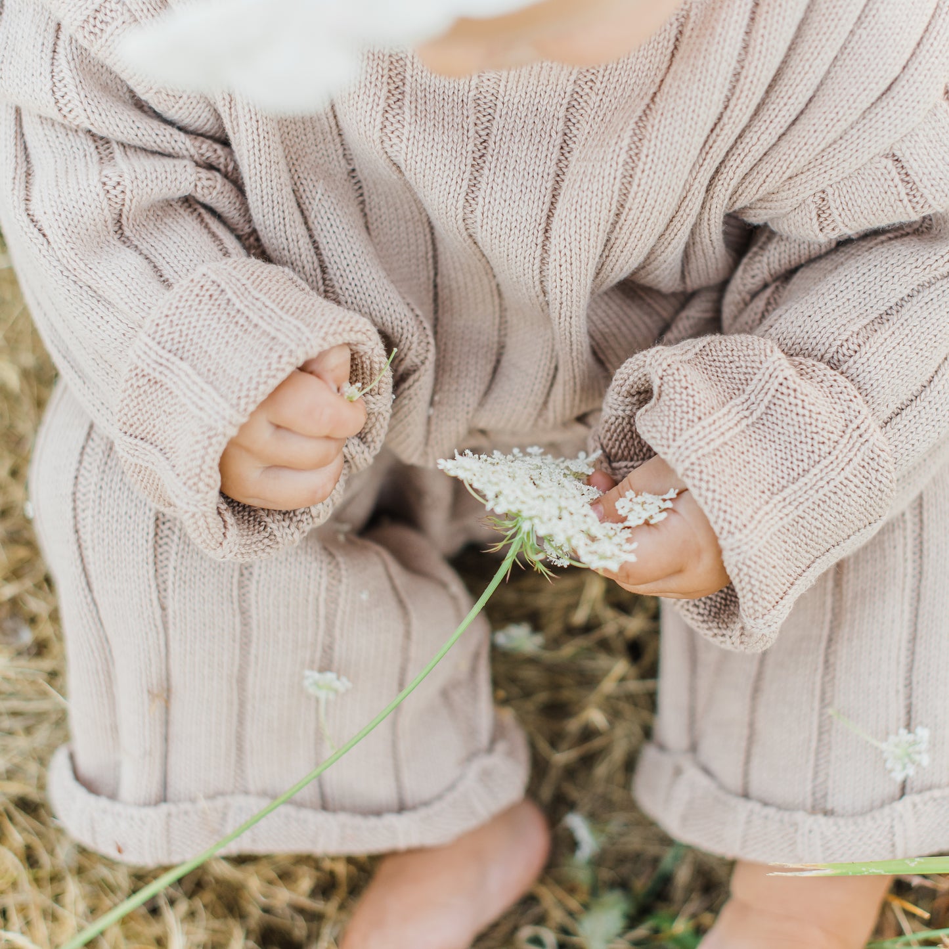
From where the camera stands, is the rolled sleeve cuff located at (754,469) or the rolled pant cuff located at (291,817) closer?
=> rolled sleeve cuff
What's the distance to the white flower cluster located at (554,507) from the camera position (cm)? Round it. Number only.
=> 33
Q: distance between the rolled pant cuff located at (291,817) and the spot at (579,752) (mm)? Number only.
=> 161
